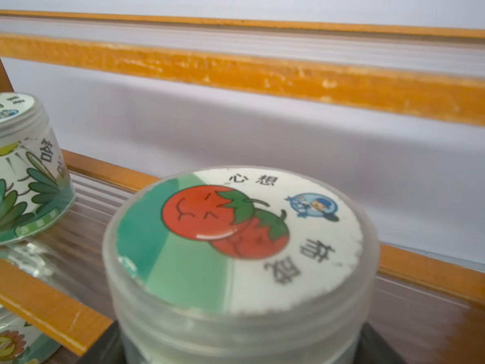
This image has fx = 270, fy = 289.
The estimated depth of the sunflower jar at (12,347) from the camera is 24.3 cm.
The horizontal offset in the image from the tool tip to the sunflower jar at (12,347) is 19.3 cm left.
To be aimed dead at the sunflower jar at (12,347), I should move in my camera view down.
